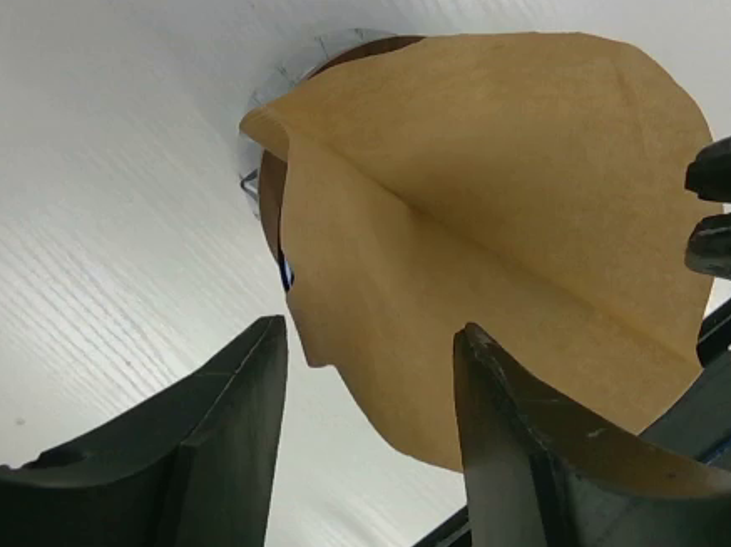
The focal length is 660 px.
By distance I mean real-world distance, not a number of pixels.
The estimated distance from point <27, 122> to point <7, 263> is 66 mm.
The camera is separated from point <27, 122> by 281 mm.
Measured from the camera, the farther of point <618, 442> and point <35, 129> is point <35, 129>.
With point <355, 168> set to zero depth, point <7, 263> sits at 146 mm.
A string stretched from point <355, 168> to point <35, 129> would measure 195 mm.
The range from the camera to point <57, 419> is 331 mm.
The distance between the lens and point <306, 10> is 289 mm.
